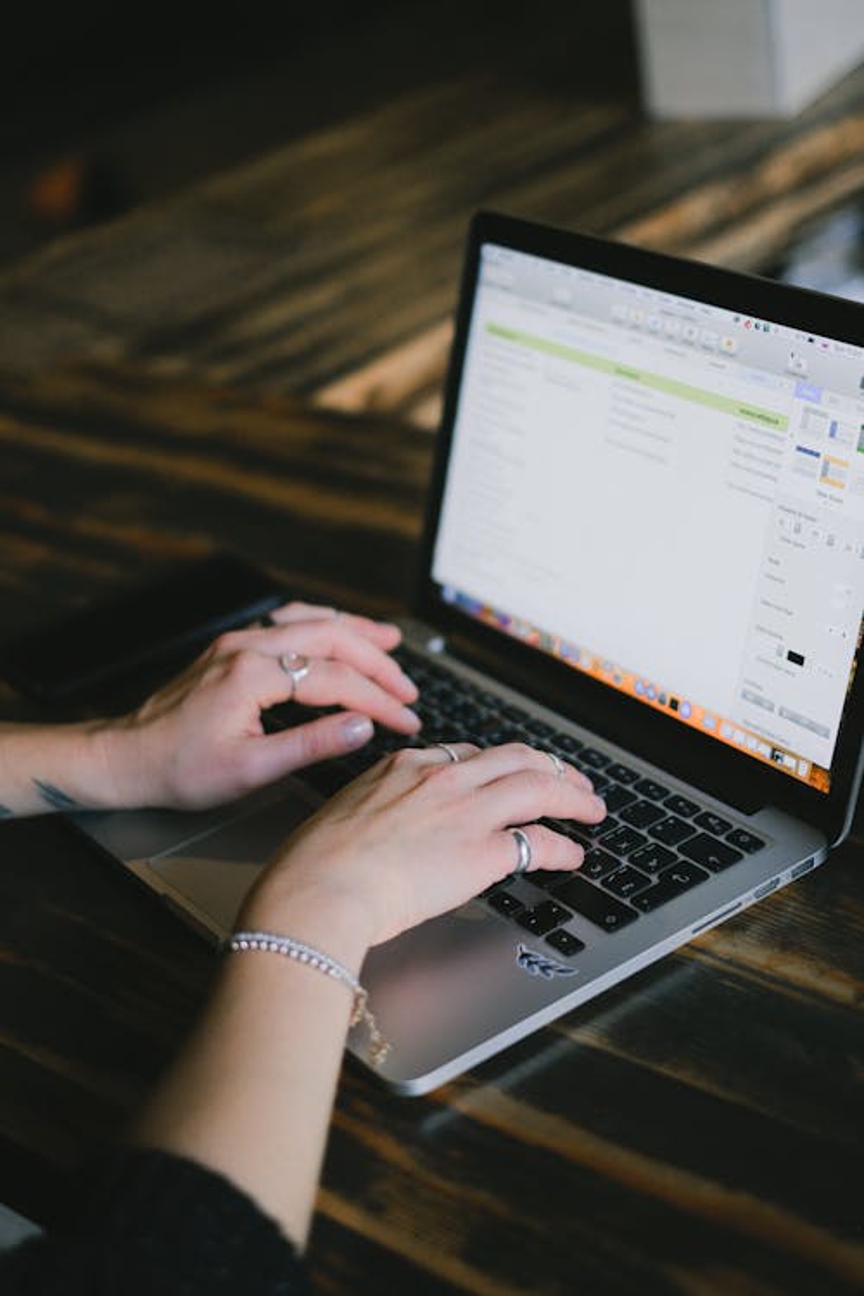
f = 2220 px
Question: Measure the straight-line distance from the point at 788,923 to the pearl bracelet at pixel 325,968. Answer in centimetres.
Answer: roughly 21.5 cm

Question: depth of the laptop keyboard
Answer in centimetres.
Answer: roughly 97.6 cm

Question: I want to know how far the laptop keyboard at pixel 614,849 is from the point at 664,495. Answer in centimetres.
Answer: roughly 17.0 cm

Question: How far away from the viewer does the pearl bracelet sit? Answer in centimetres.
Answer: roughly 87.6 cm

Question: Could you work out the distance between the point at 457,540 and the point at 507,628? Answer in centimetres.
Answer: roughly 5.6 cm

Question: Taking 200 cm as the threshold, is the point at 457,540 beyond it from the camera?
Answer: no

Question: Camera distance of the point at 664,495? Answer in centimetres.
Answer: roughly 102.9 cm

